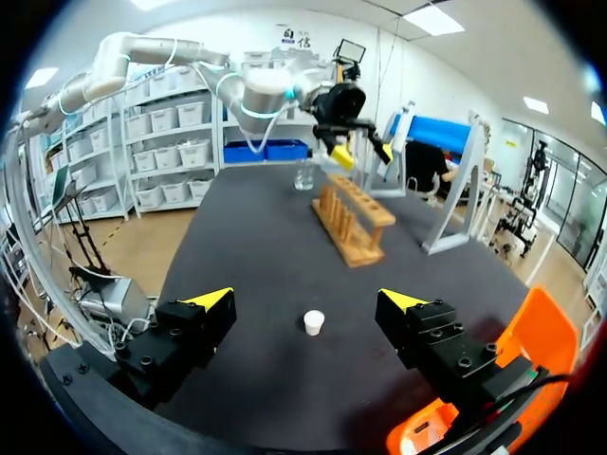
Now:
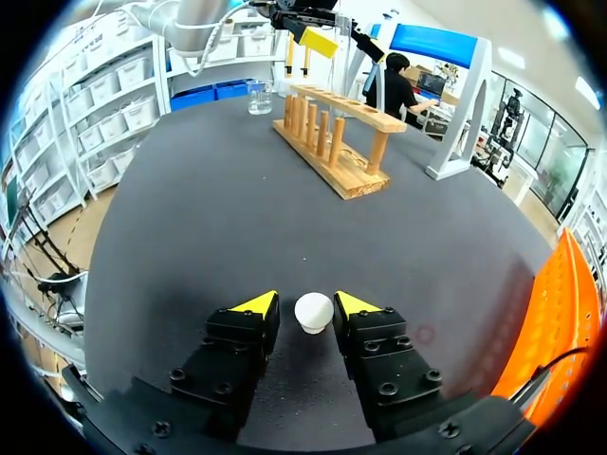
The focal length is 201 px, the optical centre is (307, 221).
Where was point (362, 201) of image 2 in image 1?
[362, 269]
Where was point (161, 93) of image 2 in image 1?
[216, 140]
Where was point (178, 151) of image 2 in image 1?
[238, 211]
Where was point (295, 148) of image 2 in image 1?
[324, 225]
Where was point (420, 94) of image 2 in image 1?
[452, 161]
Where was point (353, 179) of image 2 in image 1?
[357, 254]
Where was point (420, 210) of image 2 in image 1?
[403, 278]
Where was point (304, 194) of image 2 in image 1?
[324, 261]
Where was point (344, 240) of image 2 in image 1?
[342, 292]
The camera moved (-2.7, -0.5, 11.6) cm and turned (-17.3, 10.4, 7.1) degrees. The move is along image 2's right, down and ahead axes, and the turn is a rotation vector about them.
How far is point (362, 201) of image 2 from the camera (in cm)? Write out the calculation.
In image 1: (362, 269)
Lens distortion: small
Without the rotation = (362, 269) rotated by (17.3, -10.4, -7.1) degrees = (325, 202)
Disparity in x = 325 - 362 = -37 px
Pixels from centre = 325 - 307 = 18 px
Depth = (focal length * move right - pixels from centre * move ahead) / disparity = (201 * (-2.7) - 18 * 11.6) / (-37) = (-542.7 - 208.8) / (-37) = -751.5 / (-37) = 20.3 cm
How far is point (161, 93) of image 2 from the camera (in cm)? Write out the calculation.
In image 1: (216, 140)
Lens distortion: too large to triangulate
Depth ~ 110.0 cm
